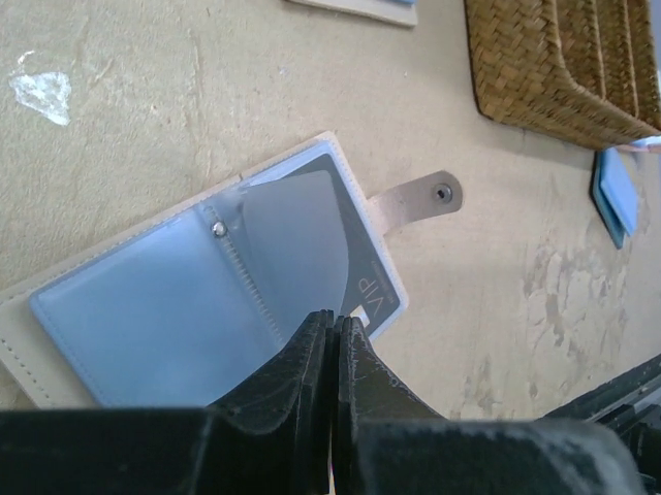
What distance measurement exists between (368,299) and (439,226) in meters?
0.08

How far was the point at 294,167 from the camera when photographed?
0.21 metres

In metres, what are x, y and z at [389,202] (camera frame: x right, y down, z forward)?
(0.033, -0.025, 0.246)

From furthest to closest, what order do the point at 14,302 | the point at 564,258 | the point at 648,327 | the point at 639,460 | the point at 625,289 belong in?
the point at 648,327 → the point at 625,289 → the point at 639,460 → the point at 564,258 → the point at 14,302

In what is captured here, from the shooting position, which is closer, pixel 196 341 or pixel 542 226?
pixel 196 341

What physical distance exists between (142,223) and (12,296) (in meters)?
0.04

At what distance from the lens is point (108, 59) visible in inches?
6.45

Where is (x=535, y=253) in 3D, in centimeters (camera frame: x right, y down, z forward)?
(17.1, 0.5, 36.0)

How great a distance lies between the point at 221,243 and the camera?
184 millimetres

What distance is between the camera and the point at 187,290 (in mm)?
173

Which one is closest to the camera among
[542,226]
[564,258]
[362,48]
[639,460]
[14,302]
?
[14,302]

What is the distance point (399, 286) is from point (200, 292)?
11.3 cm

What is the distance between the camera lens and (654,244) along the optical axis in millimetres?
591

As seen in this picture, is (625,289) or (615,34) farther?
(625,289)

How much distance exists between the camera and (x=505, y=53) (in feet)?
0.96

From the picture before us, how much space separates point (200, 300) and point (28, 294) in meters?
0.06

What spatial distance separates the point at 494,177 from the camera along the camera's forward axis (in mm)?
326

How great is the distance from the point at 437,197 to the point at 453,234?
0.124ft

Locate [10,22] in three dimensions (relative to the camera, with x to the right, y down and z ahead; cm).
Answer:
(-10.1, -7.1, 14.6)

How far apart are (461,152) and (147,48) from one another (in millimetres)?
206

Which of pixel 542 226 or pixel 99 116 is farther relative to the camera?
pixel 542 226

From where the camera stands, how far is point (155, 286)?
165 mm

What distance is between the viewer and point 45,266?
14.7cm
